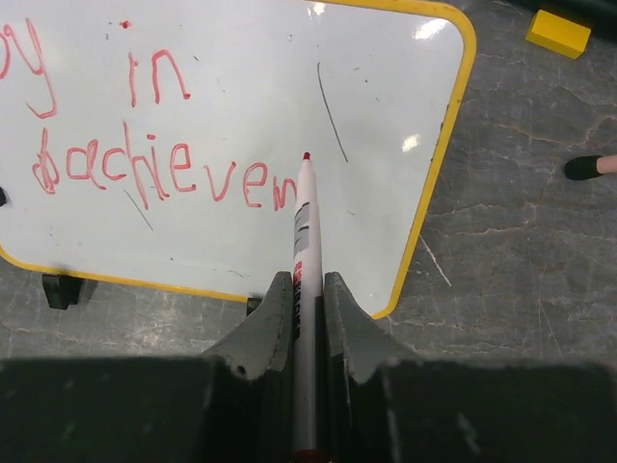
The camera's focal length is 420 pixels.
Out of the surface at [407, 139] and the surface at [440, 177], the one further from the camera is the surface at [440, 177].
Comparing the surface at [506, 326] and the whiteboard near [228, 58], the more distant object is the surface at [506, 326].
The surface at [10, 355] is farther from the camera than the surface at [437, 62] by 13.2 cm.
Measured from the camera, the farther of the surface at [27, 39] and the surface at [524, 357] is the surface at [524, 357].
